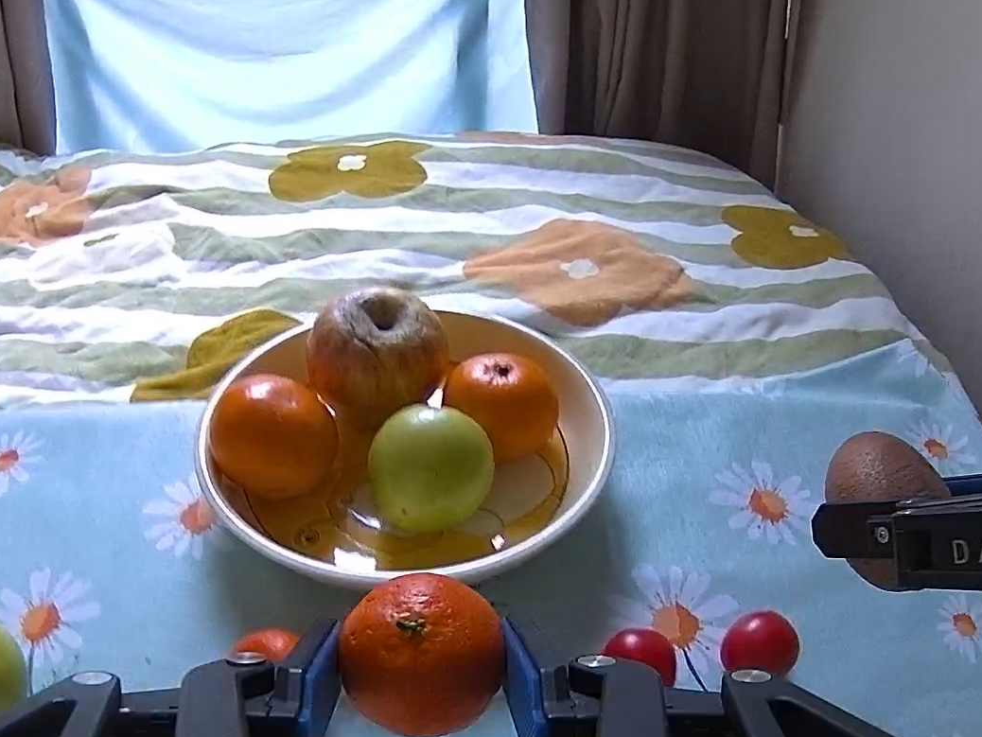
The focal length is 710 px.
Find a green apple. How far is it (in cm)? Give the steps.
Pixel: (431, 455)
Opposite edges: (424, 406), (438, 531)
Size in pixels = √((438 - 424)² + (531 - 406)²) = 126 px
True size ≈ 5.3 cm
Depth = focal length · true size / size in pixels = 710 · 5.3 / 126 = 29.9 cm
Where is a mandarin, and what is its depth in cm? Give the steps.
Pixel: (273, 438)
Opposite edges: (212, 417), (335, 458)
Size in pixels = √((335 - 212)² + (458 - 417)²) = 130 px
True size ≈ 5.9 cm
Depth = focal length · true size / size in pixels = 710 · 5.9 / 130 = 32.2 cm
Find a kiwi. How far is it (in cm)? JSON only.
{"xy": [872, 464], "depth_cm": 20.8}
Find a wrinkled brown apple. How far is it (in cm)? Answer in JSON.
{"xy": [378, 348], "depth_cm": 32.5}
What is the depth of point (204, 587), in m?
0.30
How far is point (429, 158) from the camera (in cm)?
109.1
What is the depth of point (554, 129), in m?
1.40
